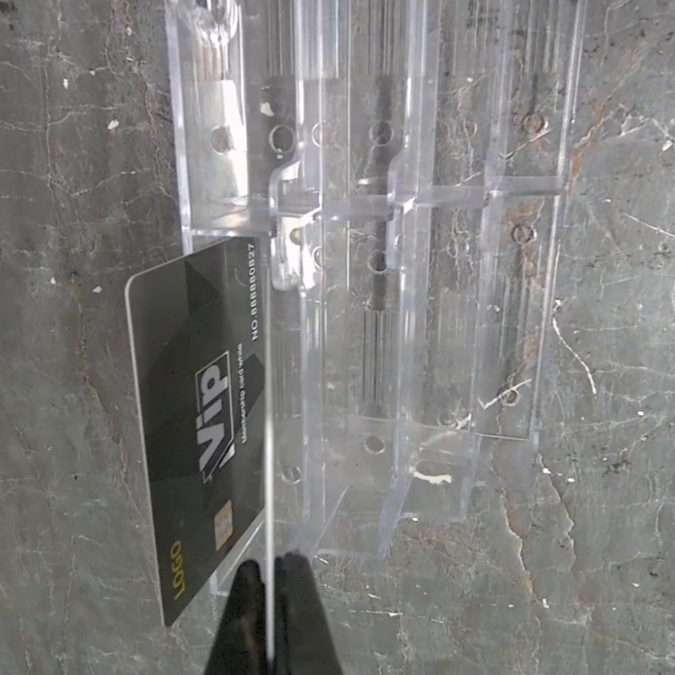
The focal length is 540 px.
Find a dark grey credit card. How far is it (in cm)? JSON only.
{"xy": [192, 302], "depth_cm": 12.8}
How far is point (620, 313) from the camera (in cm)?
19.8
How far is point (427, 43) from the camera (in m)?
0.191
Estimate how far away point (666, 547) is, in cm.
21.7
